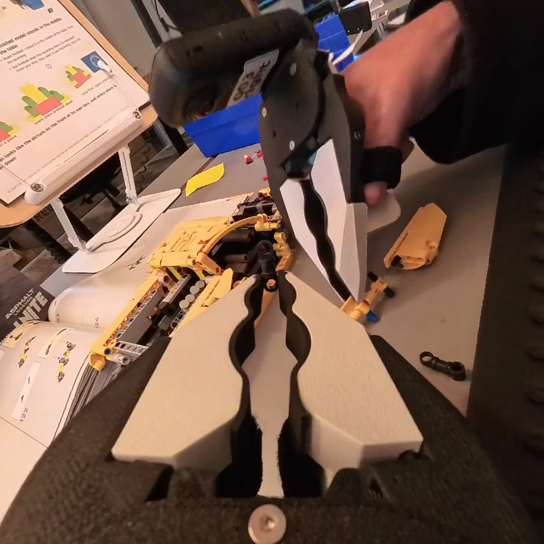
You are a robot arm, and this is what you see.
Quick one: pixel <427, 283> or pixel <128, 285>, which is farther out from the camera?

pixel <128, 285>

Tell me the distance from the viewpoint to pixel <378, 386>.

3.0 inches

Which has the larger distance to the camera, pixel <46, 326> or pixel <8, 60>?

pixel <8, 60>

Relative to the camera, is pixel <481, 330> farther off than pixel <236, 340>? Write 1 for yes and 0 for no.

1

